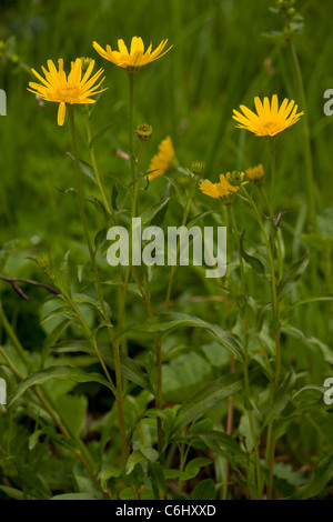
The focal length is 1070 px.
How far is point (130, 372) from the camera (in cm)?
71.0
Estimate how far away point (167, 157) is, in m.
0.818
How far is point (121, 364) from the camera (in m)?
0.714
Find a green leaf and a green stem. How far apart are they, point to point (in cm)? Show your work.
Green leaf: pixel (193, 322), depth ≈ 67.7 cm
Green stem: pixel (99, 289), depth ≈ 68.0 cm
Offset across the image ≈ 6.3 cm
Depth offset = 68.0 − 67.7 = 0.3 cm
Straight-line distance = √(offset across the image² + depth offset²) = √(6.3² + 0.3²) = 6.3 cm
